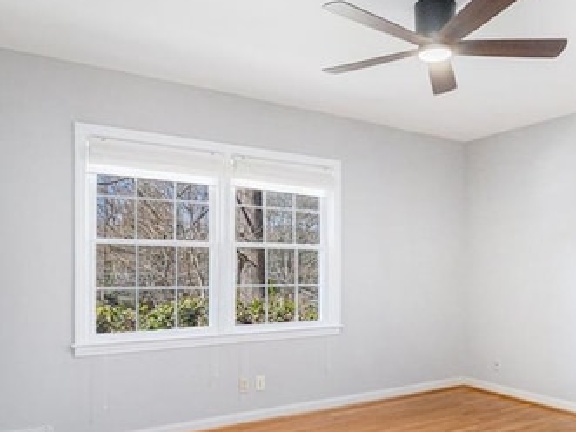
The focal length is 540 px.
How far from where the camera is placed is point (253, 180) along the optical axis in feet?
15.2

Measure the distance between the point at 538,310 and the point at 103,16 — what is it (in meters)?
4.33

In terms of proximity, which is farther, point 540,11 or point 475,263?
point 475,263

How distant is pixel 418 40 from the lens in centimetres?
277

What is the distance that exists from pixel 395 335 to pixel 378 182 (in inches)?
61.2

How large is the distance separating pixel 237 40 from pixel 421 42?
4.22 feet

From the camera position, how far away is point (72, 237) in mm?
3951

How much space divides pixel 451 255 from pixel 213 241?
273 cm

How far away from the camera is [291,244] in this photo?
484cm

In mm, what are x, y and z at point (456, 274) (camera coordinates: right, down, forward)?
(1882, 649, 5727)

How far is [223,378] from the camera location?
433 centimetres

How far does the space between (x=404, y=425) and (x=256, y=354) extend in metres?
1.38

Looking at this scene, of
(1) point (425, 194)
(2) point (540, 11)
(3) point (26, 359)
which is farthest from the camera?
(1) point (425, 194)

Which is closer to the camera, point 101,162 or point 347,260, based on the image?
point 101,162

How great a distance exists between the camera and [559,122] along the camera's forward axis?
16.0 ft

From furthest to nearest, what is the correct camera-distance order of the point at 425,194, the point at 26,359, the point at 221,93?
the point at 425,194
the point at 221,93
the point at 26,359

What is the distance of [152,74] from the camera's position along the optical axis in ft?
14.0

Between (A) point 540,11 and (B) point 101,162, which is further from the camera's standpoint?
(B) point 101,162

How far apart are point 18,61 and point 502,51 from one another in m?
3.10

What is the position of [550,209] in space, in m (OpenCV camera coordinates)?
(2.52, -0.06, 4.91)

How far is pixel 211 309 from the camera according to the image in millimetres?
4403

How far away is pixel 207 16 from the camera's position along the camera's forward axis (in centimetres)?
330

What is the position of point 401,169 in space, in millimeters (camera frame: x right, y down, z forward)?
(1180, -462, 5485)
